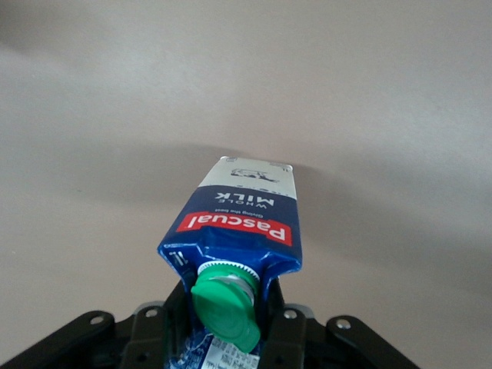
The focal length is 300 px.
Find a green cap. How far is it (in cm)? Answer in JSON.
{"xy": [224, 291], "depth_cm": 11.8}
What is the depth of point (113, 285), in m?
0.453
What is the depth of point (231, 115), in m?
0.385
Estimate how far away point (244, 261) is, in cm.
12.8
